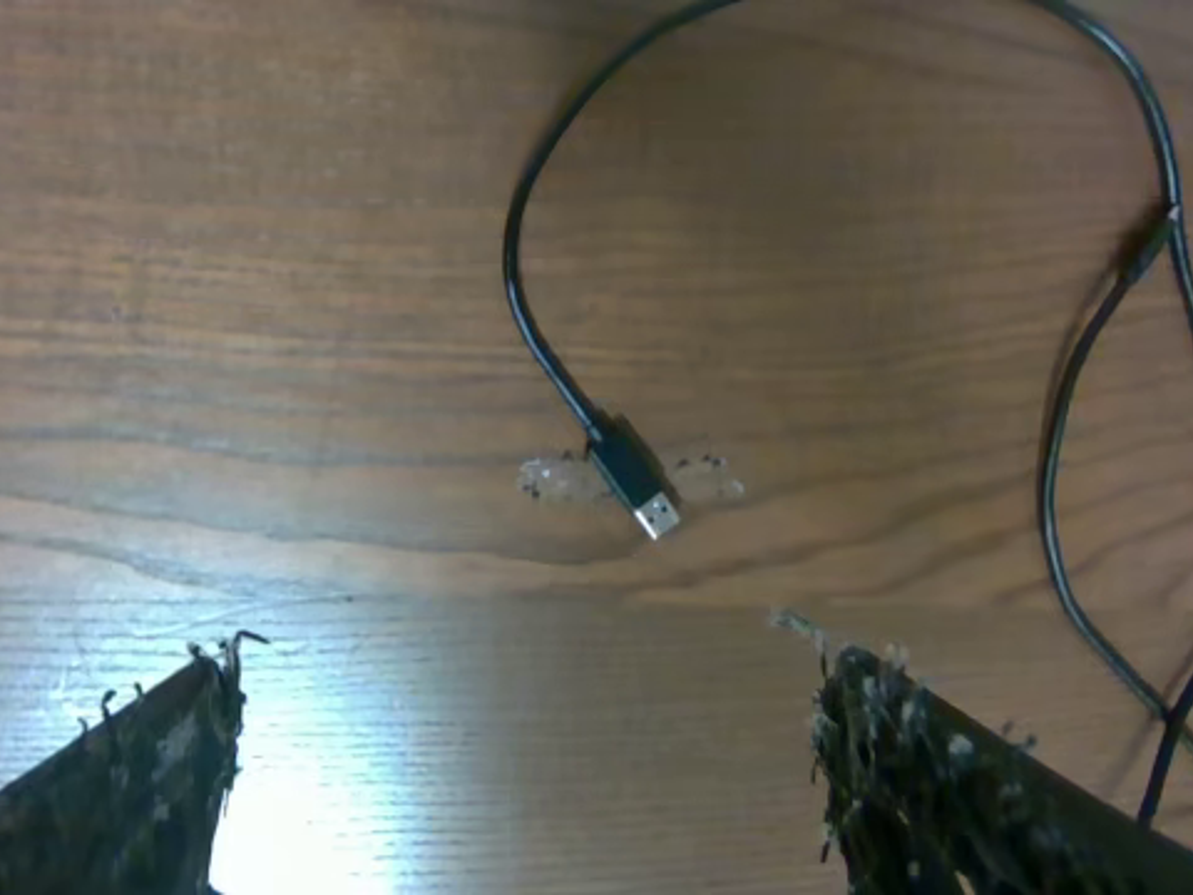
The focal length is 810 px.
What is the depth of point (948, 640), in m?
0.311
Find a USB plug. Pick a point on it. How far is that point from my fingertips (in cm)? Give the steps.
Where the fingertips would meet: at (501, 739), depth ≈ 9.5 cm
USB plug: at (620, 456), depth ≈ 27.9 cm
Forward = object depth - fingertip depth = 27.9 - 9.5 = 18.4 cm
Right of the fingertips ≈ 4.0 cm
Down from the fingertips ≈ -3.0 cm
Distance = √(forward² + right² + down²) = √(18.4² + 4.0² + (-3.0)²) = 19.1 cm
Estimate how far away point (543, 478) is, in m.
0.282
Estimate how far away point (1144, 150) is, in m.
0.297
